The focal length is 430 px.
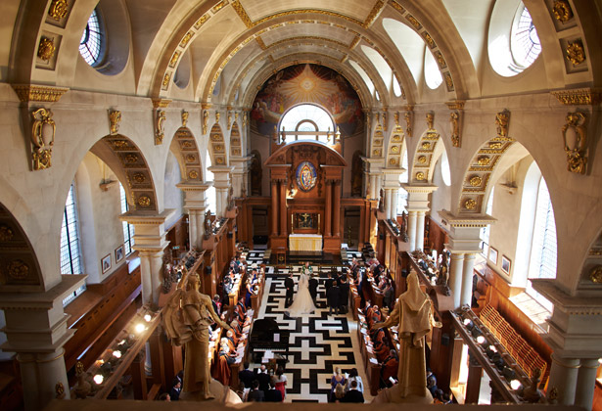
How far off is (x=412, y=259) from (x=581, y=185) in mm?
10353

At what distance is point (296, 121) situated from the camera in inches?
1086

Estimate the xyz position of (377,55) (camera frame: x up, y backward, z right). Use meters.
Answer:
(6.39, -18.41, 3.25)

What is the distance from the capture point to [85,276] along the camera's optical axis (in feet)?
23.8

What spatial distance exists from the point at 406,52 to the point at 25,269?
12.5 m

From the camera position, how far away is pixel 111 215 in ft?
51.8

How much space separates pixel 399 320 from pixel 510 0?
7015 mm

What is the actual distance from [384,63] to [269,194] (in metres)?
11.8

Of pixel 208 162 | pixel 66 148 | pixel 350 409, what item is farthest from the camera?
pixel 208 162

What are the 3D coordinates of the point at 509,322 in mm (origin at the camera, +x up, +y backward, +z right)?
(-3800, -14062, 6773)

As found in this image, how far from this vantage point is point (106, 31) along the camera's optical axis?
9.73 m

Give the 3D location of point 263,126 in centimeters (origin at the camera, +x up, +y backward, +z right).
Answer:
(498, -2736, -235)

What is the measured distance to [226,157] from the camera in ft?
67.1

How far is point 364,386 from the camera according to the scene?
12.7 m

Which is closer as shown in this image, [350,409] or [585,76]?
[350,409]

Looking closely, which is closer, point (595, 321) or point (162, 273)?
point (595, 321)

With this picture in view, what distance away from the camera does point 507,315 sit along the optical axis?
14.2 meters

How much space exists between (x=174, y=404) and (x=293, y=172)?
19.8 metres

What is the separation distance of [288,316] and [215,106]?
9304 millimetres

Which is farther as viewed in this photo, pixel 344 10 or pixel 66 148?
pixel 344 10

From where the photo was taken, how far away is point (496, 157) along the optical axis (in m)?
10.4

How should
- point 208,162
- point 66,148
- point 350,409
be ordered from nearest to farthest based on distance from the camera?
point 350,409, point 66,148, point 208,162

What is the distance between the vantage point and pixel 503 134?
8.78 m
